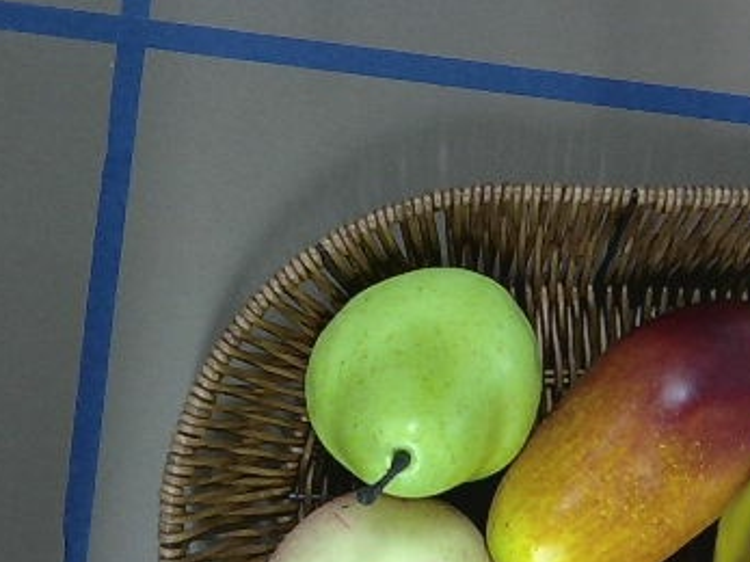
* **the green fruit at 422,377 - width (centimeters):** 7.4
